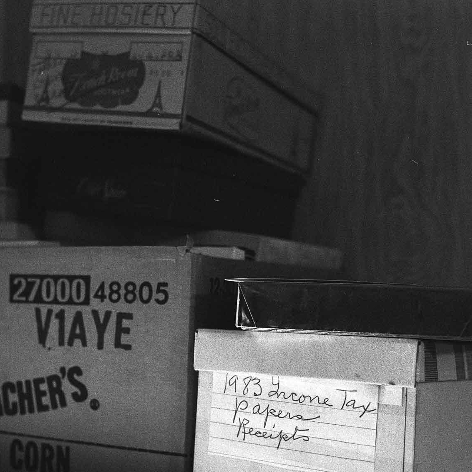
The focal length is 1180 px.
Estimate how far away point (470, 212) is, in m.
1.356
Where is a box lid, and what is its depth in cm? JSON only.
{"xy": [374, 308], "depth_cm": 90.7}
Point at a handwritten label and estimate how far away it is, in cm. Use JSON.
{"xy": [295, 422], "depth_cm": 92.5}
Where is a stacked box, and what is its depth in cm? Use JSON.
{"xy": [351, 392], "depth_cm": 90.8}
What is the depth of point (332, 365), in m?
0.908
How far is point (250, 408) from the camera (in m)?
0.946
